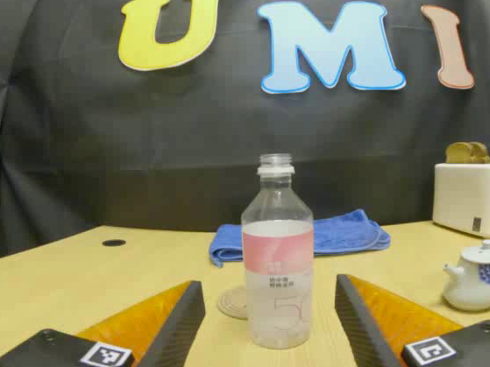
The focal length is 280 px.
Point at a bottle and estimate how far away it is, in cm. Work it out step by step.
Pixel: (278, 222)
Endpoints: (243, 253), (313, 249)
Apparent span = sqrt((313 - 243)^2 + (253 - 249)^2) = 70 px
Physical span: about 5.9 cm
Depth = focal length * physical span / apparent span = 280 * 5.9 / 70 = 23.6 cm
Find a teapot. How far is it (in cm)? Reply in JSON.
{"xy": [480, 275], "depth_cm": 19.0}
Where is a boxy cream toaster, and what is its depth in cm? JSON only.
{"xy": [480, 189], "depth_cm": 43.4}
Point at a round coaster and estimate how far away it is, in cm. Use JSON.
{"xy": [230, 301], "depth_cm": 32.3}
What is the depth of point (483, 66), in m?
0.661
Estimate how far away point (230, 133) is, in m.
0.668
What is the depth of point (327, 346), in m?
0.215
